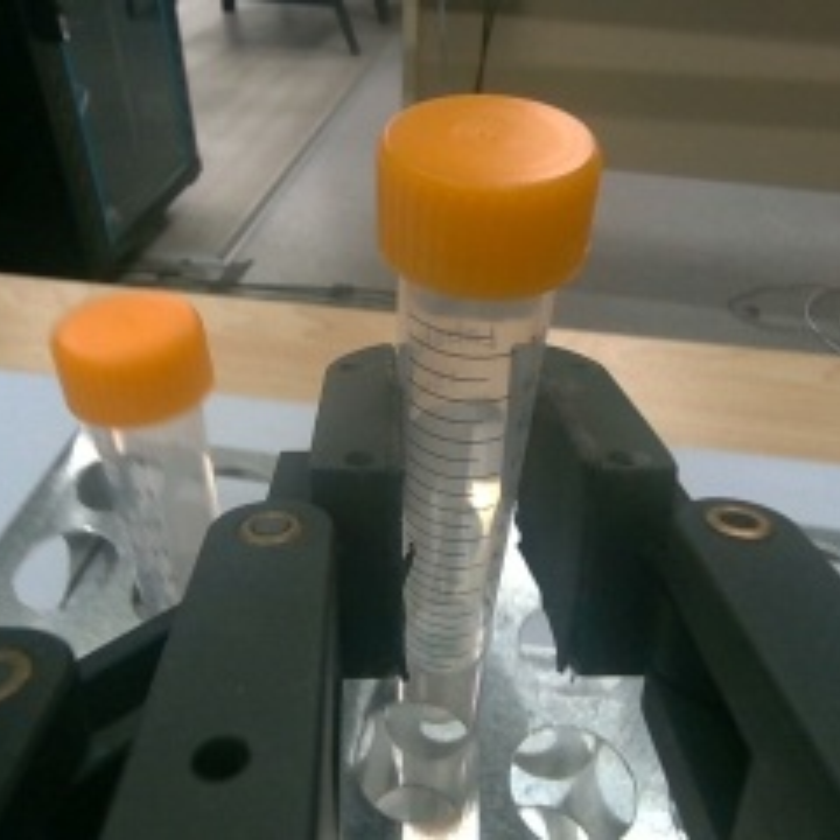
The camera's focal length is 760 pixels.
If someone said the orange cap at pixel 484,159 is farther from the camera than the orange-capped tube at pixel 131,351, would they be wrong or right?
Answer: Wrong.
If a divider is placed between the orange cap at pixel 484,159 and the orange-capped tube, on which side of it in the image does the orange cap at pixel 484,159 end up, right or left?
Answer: Right.
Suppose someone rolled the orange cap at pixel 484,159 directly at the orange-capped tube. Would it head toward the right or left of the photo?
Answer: Left.
